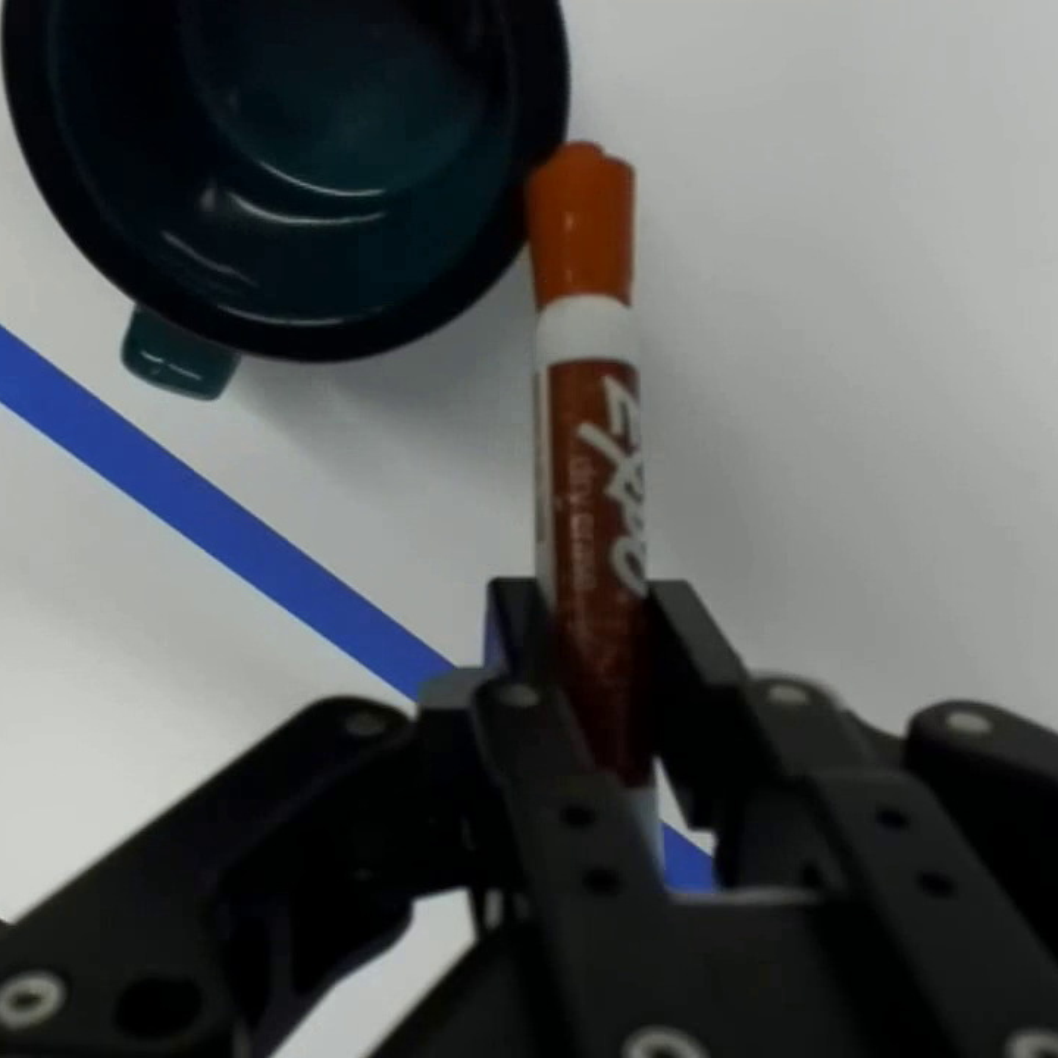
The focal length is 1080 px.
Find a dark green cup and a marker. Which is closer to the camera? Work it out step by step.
Dark green cup: at (287, 149), depth ≈ 26.6 cm
Marker: at (581, 188), depth ≈ 18.1 cm
Comparison: 18.1 < 26.6
Closer to the camera: marker
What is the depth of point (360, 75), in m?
0.26
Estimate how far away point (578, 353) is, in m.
0.17
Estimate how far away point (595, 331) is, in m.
0.17
